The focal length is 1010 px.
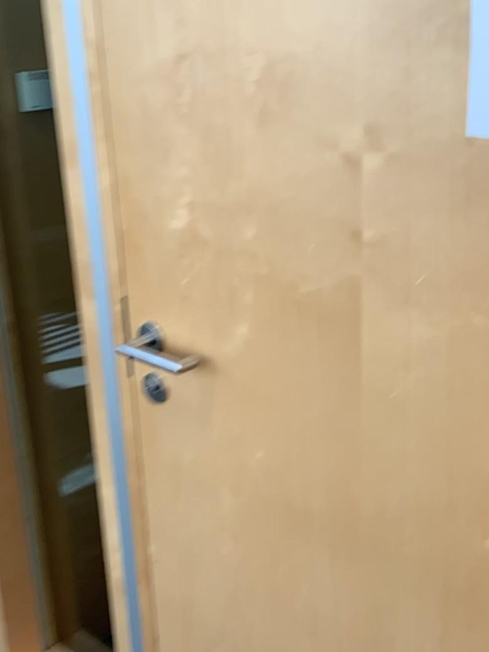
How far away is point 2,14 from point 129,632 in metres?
1.21

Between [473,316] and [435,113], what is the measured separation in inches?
9.3

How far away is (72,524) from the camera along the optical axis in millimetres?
2386

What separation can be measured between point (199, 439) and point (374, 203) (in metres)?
0.55

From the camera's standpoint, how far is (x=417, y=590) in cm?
137

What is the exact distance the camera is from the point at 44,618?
2.42 m

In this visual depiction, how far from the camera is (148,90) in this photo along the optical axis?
147cm

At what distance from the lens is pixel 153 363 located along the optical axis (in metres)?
1.65

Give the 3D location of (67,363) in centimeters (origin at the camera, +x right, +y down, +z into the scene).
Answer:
(-41, 9, 233)

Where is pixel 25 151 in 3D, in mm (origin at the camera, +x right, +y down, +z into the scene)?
(-459, -365, 2136)

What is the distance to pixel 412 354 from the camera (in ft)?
4.14

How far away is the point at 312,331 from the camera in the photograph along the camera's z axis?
138 cm

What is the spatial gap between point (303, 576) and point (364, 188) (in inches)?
24.3

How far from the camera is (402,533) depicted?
1358 mm

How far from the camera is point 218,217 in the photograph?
1.45 m

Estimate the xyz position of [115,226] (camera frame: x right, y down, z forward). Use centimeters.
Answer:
(-21, -16, 161)
